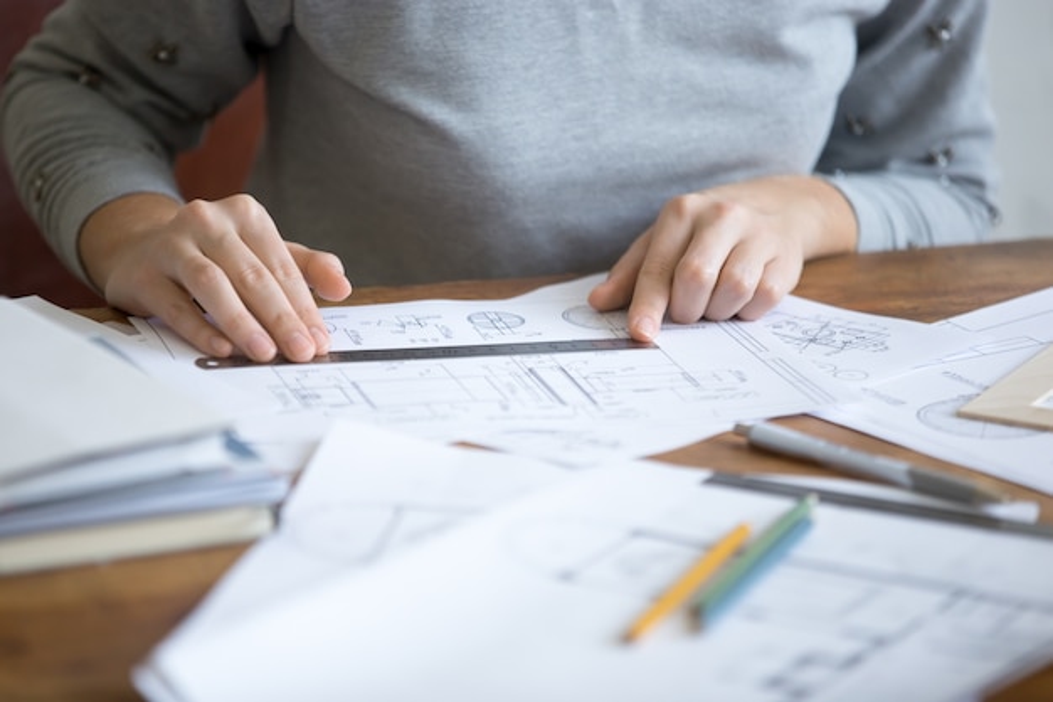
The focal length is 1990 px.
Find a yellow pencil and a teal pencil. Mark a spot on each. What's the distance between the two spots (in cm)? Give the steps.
Yellow pencil: at (688, 581), depth ≈ 91.9 cm
Teal pencil: at (752, 561), depth ≈ 93.3 cm
Offset across the image ≈ 3.2 cm
Depth offset = 93.3 − 91.9 = 1.4 cm
Distance = √(offset across the image² + depth offset²) = √(3.2² + 1.4²) = 3.5 cm
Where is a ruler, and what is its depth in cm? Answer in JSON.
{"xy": [438, 352], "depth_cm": 120.0}
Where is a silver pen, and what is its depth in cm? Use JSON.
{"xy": [867, 463], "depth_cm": 104.5}
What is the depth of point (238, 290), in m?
1.195
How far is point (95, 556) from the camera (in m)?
0.952
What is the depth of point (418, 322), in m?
1.262
